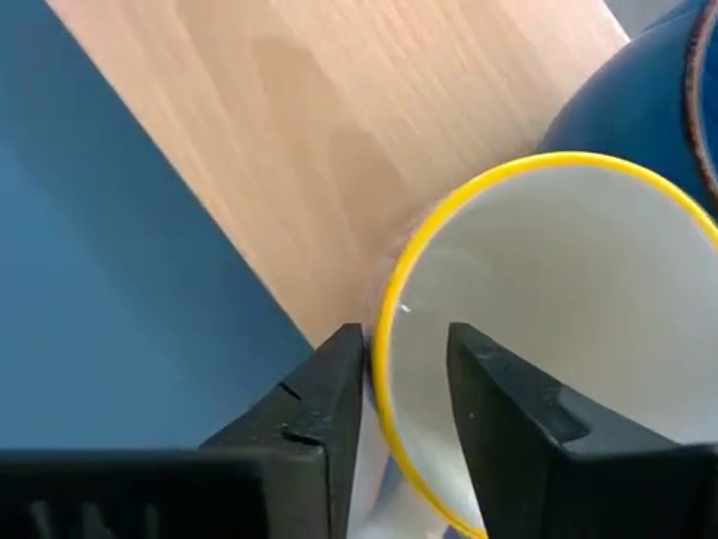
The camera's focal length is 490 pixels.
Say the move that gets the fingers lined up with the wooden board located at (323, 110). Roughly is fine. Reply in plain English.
To aim the arm at the wooden board, jog it 1 inch left and 2 inches up.
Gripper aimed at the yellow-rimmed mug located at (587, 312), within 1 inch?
no
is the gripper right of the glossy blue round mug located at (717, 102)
no
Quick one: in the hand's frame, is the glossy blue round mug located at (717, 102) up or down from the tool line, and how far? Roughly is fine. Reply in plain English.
For the arm to point straight at the glossy blue round mug located at (717, 102), its up/down shift in the tool frame is 2 inches up.
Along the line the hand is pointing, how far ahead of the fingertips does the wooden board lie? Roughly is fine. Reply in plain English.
The approach-axis offset between the TCP and the wooden board is 4 inches.
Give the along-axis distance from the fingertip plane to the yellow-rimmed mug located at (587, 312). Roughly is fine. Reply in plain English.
The fingertips would draw even with the yellow-rimmed mug located at (587, 312) after a forward move of 1 inch.
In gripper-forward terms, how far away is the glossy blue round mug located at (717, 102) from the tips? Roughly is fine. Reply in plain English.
In the gripper's forward direction, the gap from the tips to the glossy blue round mug located at (717, 102) measures 3 inches.
